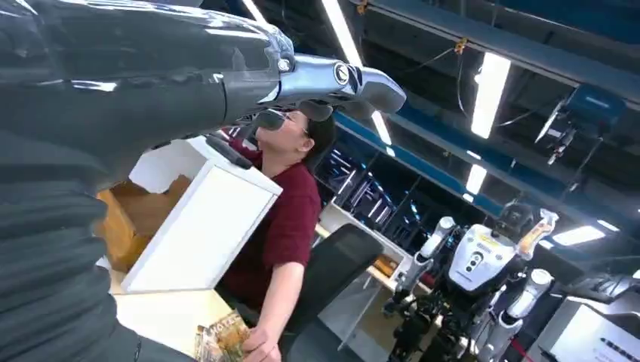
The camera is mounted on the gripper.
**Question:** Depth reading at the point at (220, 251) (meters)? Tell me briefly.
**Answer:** About 0.59 m.

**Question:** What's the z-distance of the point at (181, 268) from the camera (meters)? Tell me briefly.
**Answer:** Roughly 0.52 m from the viewpoint.

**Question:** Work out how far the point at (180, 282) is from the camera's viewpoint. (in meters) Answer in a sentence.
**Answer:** I'd estimate 0.53 m.

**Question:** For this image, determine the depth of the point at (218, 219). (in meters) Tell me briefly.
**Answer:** Depth: 0.55 m.

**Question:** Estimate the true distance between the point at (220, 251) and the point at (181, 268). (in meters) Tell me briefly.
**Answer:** 0.08 m or so.

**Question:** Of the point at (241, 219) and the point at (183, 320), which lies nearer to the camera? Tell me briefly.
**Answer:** The point at (183, 320), it seems.

